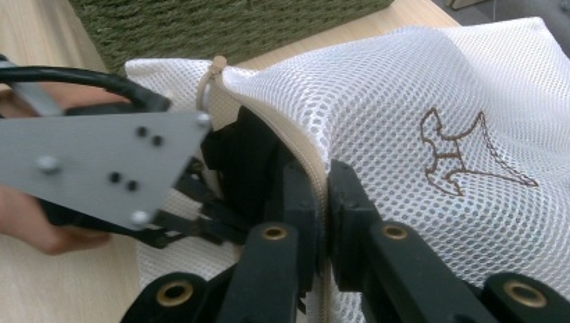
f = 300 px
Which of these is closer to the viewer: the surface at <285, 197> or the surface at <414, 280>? the surface at <414, 280>
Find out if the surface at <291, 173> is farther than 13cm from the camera nope
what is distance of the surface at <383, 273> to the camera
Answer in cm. 6.2cm
